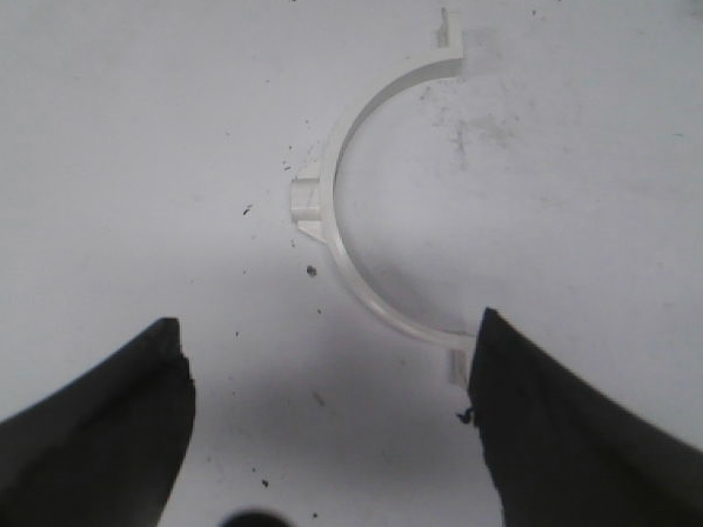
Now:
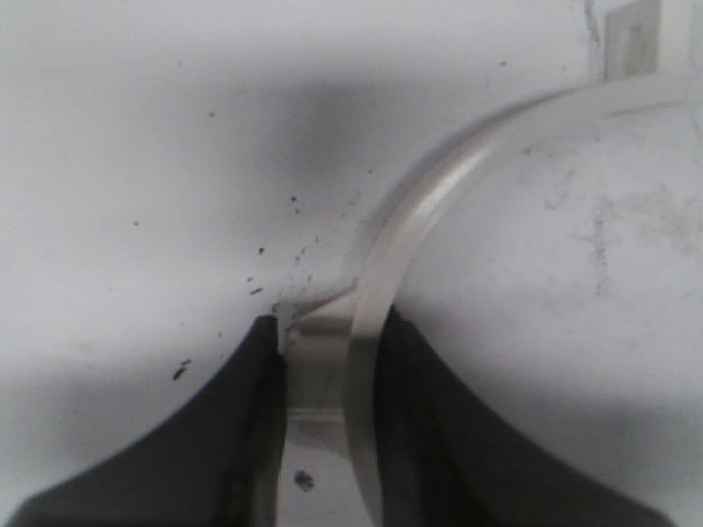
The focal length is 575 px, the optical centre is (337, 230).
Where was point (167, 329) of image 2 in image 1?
[240, 189]
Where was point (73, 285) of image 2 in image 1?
[193, 166]
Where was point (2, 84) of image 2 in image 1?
[163, 68]
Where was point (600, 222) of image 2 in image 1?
[460, 132]
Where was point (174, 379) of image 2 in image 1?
[244, 214]
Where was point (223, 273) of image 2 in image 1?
[270, 159]
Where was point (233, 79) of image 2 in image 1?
[276, 65]
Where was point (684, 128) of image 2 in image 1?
[498, 87]
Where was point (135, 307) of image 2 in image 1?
[224, 177]
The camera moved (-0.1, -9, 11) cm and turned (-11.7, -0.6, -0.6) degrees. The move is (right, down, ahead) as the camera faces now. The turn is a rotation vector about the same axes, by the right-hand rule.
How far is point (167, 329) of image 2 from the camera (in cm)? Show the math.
Match in image 1: (240, 189)
Lens distortion: small
Without the rotation = (240, 189) rotated by (11.7, 0.6, 0.6) degrees = (244, 67)
Shift in y = 67 - 329 = -262 px
Pixels from centre = 67 - 230 = -163 px
Depth = (focal length × move down - pixels from centre × move ahead) / shift = (575 × (-9) - (-163) × 11) / (-262) = (-5175 - (-1793)) / (-262) = -3382 / (-262) = 12.9 cm
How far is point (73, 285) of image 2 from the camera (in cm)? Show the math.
Match in image 1: (193, 166)
Lens distortion: small
Without the rotation = (193, 166) rotated by (11.7, 0.6, 0.6) degrees = (194, 41)
Shift in y = 41 - 285 = -244 px
Pixels from centre = 41 - 230 = -189 px
Depth = (focal length × move down - pixels from centre × move ahead) / shift = (575 × (-9) - (-189) × 11) / (-244) = (-5175 - (-2079)) / (-244) = -3096 / (-244) = 12.7 cm
